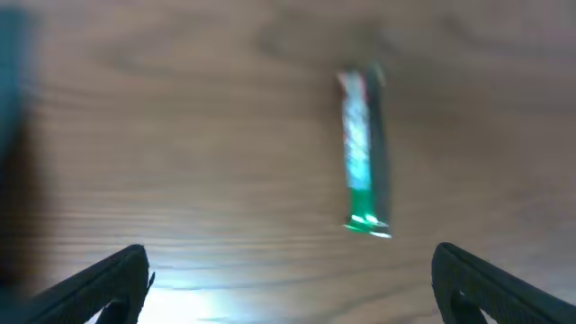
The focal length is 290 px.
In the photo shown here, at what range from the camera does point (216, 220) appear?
0.257 m

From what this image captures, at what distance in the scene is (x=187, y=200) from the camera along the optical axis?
25.8cm

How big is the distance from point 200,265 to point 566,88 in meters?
0.374

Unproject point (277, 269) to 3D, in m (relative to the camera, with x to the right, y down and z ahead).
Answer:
(-0.007, 0.095, 0.254)

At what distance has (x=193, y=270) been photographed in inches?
9.95

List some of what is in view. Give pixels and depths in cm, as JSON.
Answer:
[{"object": "table", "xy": [225, 162], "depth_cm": 26.2}]

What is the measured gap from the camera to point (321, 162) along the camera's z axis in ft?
0.863

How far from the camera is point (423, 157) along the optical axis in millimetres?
265

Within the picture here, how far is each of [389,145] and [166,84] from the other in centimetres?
21.2

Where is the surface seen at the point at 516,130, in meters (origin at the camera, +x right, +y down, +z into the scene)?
(0.214, -0.028, 0.268)

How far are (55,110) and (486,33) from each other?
0.410 meters

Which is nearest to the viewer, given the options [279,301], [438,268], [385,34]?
[438,268]

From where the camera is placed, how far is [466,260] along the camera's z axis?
0.079 metres

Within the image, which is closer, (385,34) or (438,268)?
(438,268)

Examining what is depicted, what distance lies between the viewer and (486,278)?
0.070m

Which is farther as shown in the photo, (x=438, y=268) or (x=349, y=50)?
(x=349, y=50)

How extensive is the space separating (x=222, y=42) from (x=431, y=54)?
0.197 m

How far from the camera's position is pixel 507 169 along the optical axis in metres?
0.265
